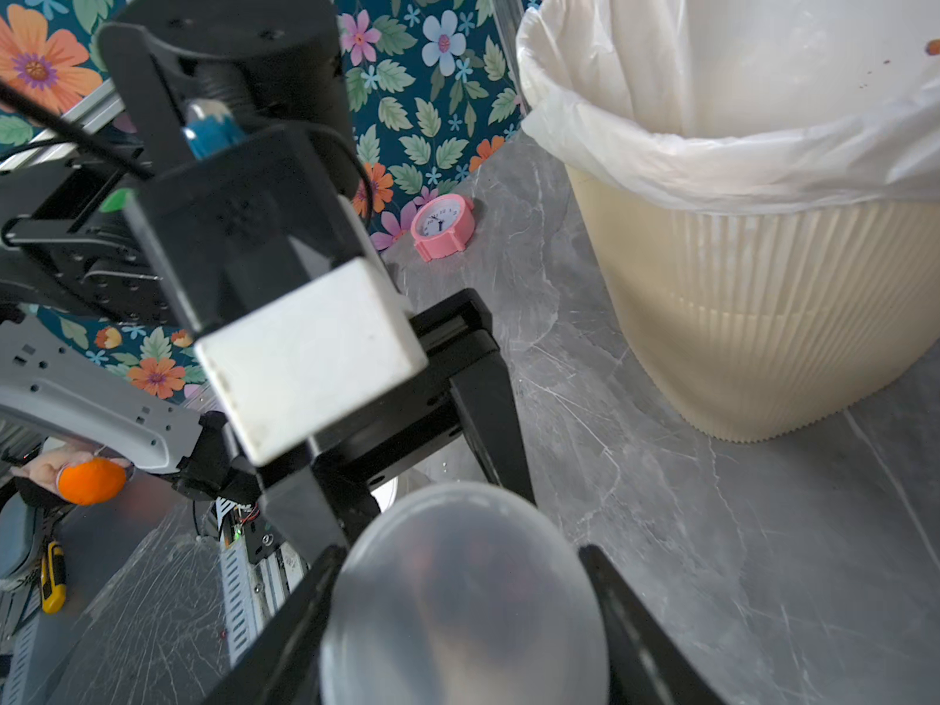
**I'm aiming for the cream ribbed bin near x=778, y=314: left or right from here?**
right

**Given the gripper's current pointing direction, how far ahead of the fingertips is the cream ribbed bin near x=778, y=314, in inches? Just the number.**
5

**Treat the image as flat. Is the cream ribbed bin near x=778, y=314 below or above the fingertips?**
above

